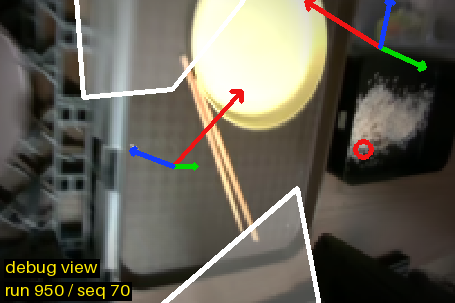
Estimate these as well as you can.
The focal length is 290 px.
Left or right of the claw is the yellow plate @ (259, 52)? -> right
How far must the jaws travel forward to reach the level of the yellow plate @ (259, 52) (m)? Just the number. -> 0.278
